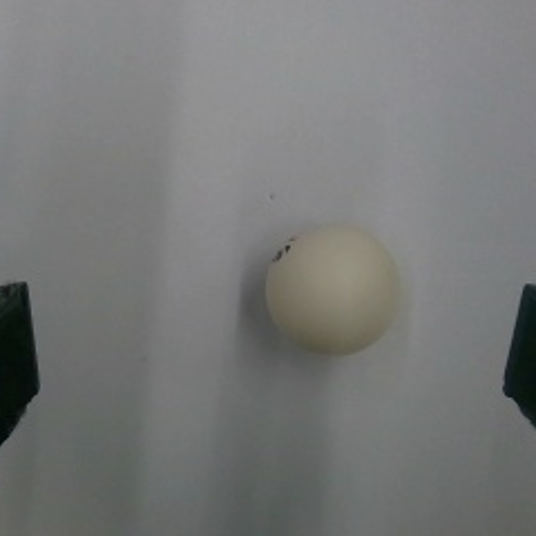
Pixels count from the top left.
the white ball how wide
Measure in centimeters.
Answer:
3.8 cm wide.
